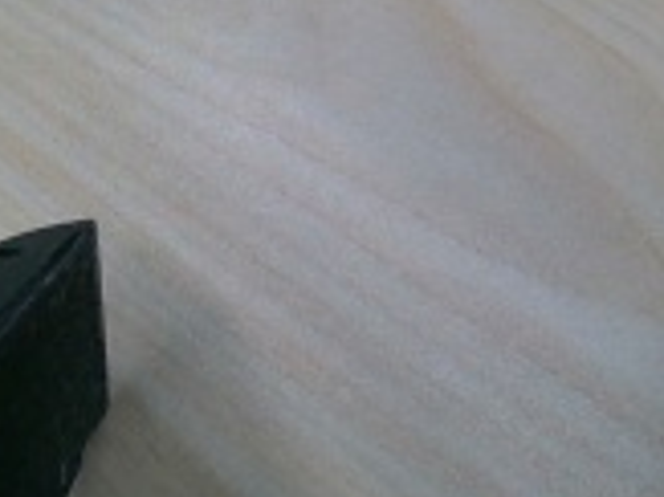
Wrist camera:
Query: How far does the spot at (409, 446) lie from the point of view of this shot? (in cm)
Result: 10.2 cm
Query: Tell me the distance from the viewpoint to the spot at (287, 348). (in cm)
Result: 10.8 cm
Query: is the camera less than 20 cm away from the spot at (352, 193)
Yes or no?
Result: Yes
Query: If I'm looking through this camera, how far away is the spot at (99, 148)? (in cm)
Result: 12.1 cm
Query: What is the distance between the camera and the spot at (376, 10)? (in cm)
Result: 13.0 cm
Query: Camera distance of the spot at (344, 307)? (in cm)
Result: 11.0 cm
